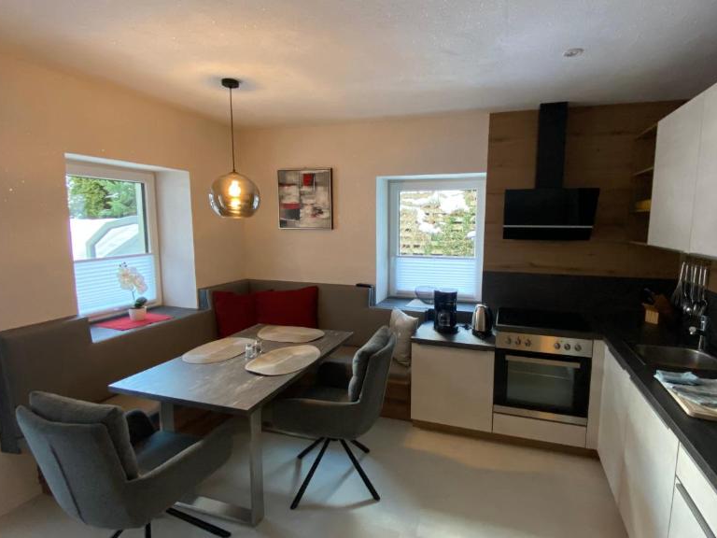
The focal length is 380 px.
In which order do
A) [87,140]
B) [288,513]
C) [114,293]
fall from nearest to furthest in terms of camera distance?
[288,513], [87,140], [114,293]

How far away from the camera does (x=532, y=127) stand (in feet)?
9.08

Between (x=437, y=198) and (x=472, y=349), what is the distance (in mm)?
1478

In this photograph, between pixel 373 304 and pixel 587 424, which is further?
pixel 373 304

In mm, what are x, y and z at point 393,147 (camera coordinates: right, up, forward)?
(313, 1044, 3225)

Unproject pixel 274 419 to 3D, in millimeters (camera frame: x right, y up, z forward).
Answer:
(-467, -853, 2197)

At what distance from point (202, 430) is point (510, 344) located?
2242 millimetres

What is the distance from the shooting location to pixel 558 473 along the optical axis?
227 cm

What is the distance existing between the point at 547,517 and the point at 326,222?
270 cm

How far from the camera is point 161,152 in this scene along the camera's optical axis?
9.71ft

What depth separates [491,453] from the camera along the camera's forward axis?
2.49 m

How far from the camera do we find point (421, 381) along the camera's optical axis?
9.00 feet

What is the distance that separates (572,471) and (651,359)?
2.81 feet

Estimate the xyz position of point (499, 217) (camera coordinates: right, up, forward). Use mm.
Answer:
(1132, 416, 2939)

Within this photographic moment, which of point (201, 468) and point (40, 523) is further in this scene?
point (40, 523)

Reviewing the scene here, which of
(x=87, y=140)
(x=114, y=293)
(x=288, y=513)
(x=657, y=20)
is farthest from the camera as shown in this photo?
(x=114, y=293)

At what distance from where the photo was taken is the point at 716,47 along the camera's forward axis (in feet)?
5.49

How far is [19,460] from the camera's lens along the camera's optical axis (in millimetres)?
2237

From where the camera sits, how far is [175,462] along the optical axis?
1633 millimetres

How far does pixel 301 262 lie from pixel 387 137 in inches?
55.7

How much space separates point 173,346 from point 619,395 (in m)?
2.98

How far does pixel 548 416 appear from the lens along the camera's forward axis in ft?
7.94

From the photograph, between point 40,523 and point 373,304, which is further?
point 373,304
